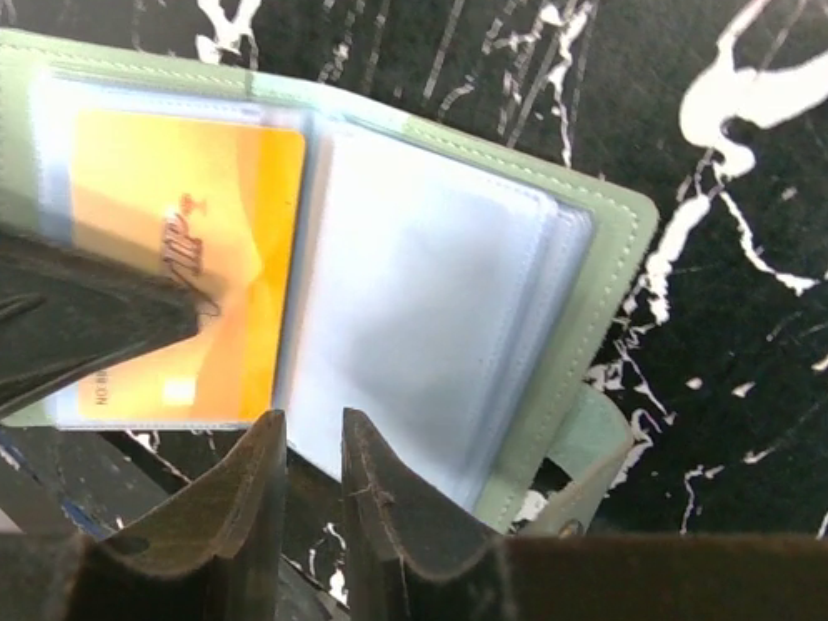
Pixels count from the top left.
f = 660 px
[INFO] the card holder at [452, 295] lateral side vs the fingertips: Right.
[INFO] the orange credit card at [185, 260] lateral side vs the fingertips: Left.
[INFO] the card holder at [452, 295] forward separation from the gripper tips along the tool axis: 1.0 in.
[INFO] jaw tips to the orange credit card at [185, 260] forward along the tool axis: 1.6 in.
